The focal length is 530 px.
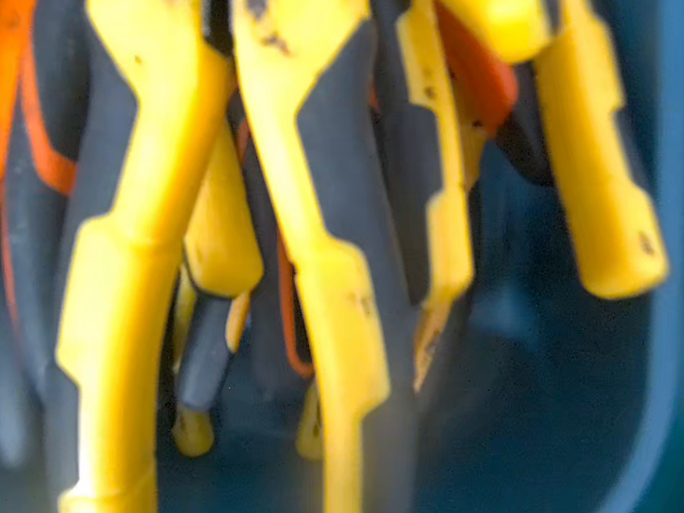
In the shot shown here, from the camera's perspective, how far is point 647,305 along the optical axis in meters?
0.106

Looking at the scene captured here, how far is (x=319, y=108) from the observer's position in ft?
0.218

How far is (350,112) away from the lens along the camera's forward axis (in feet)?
0.219

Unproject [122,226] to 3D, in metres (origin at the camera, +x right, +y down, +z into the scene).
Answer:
(-0.030, -0.004, 0.071)

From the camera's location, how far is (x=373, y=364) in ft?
0.215

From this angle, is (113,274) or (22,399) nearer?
(113,274)

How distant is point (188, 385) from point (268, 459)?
0.043 meters

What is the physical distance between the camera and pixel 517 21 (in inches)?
3.07

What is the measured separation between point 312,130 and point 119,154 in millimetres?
27

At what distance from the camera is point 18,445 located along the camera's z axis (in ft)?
0.377

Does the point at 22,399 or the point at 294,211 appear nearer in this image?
the point at 294,211

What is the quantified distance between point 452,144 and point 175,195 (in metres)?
0.050

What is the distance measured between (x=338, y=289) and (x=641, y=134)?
0.261 feet

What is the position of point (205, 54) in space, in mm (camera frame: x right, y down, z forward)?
(-18, -24, 70)

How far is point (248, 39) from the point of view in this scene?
0.219 feet

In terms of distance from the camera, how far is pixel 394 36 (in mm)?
95
